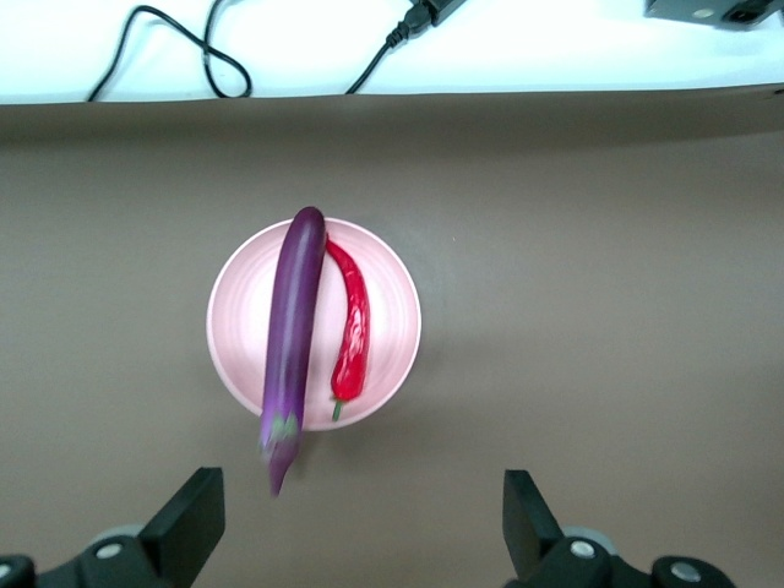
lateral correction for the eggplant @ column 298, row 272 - left
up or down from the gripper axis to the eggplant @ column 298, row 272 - up
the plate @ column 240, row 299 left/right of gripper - left
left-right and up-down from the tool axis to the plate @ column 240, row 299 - left 0.138 m / up 0.037 m
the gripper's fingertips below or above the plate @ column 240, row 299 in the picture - below
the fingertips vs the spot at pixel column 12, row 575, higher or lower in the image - higher
